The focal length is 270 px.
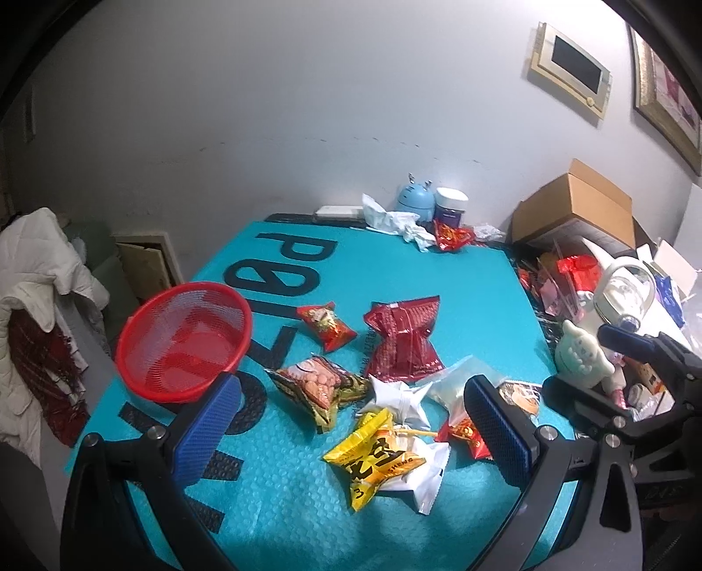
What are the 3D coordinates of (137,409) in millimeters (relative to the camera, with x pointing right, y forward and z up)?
(-252, 225, -132)

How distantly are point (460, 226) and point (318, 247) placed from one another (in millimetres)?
322

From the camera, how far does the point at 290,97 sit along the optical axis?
1.568 feet

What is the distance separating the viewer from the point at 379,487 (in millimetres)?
184

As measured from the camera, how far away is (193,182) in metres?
0.643

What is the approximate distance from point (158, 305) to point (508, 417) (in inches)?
15.20

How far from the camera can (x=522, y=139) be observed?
442 mm

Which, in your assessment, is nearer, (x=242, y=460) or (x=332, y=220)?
(x=242, y=460)

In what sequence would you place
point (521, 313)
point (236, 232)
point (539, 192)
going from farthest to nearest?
point (236, 232)
point (539, 192)
point (521, 313)

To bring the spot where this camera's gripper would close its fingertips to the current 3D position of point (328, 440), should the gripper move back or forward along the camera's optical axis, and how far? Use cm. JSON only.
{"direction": "forward", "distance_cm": 10.9}

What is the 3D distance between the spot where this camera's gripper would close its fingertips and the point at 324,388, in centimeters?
10.6

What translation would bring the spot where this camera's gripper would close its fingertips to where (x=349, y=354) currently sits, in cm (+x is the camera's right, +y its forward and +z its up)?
(0.1, 19.3, -3.4)

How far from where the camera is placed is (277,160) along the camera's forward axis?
0.582 m

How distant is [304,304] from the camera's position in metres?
0.389

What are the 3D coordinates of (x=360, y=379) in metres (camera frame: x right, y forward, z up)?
(0.012, 0.279, -0.087)

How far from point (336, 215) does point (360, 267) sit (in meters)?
0.189

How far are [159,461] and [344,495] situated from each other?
20.3cm

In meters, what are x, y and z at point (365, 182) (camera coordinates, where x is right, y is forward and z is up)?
(0.037, 0.592, 0.270)

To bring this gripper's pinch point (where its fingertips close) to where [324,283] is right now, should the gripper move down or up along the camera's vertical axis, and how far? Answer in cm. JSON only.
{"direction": "up", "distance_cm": 5.7}

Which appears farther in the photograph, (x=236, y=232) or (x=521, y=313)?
(x=236, y=232)

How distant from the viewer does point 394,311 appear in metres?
0.297

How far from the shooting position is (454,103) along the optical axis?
1.426ft

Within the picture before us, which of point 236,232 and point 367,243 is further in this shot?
point 236,232

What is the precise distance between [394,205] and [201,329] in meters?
0.497

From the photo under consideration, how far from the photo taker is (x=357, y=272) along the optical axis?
17.84 inches

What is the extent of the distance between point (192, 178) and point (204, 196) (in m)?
0.071

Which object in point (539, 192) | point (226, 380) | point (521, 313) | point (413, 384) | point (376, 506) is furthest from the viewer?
point (539, 192)
